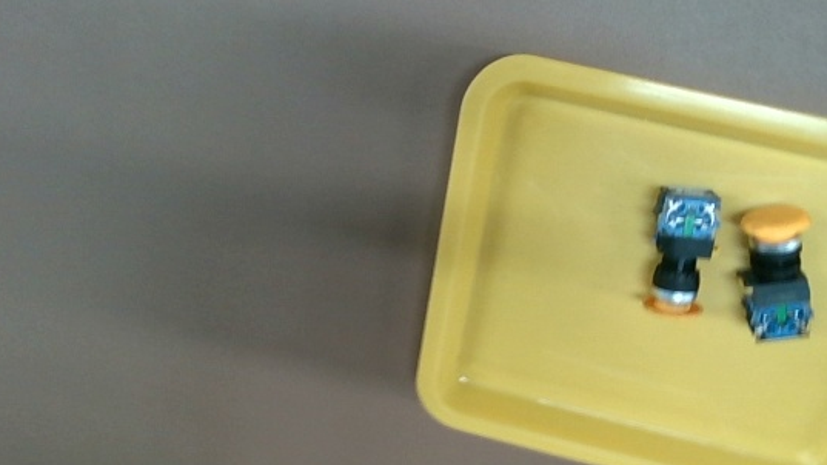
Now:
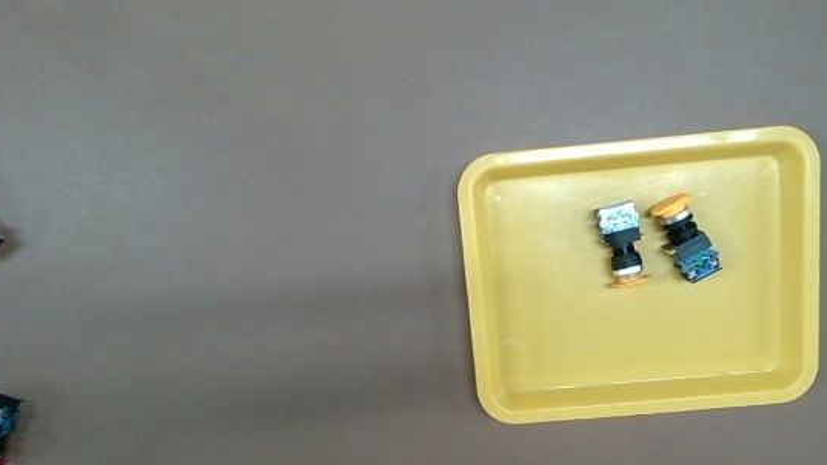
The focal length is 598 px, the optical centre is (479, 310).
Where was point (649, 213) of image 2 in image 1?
[738, 218]
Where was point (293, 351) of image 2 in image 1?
[196, 243]
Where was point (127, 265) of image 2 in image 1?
out of view
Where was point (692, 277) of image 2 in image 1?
[760, 332]
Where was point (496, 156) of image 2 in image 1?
[542, 61]
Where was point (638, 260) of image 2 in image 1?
[694, 285]
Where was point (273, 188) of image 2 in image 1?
[198, 2]
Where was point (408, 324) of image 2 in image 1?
[353, 257]
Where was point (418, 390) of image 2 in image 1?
[347, 341]
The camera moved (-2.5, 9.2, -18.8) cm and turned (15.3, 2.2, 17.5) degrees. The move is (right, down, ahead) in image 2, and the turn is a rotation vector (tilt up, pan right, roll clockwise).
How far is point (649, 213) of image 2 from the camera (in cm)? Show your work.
Match in image 1: (738, 218)
Lens distortion: small
Corrected for the turn = (738, 218) rotated by (-15.3, -2.2, -17.5) degrees = (692, 309)
Shift in y = 309 − 213 = 96 px
Pixels from centre = 309 − 310 = -1 px
Depth = (focal length × move down − pixels from centre × move ahead) / shift = (598 × 9.2 − (-1) × (-18.8)) / 96 = (5501.6 − 18.8) / 96 = 5482.8 / 96 = 57.1 cm
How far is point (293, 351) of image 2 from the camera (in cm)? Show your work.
Match in image 1: (196, 243)
Lens distortion: small
Corrected for the turn = (196, 243) rotated by (-15.3, -2.2, -17.5) degrees = (177, 498)
Shift in y = 498 − 351 = 147 px
Pixels from centre = 498 − 310 = 188 px
Depth = (focal length × move down − pixels from centre × move ahead) / shift = (598 × 9.2 − 188 × (-18.8)) / 147 = (5501.6 − (-3534.4)) / 147 = 9036 / 147 = 61.5 cm
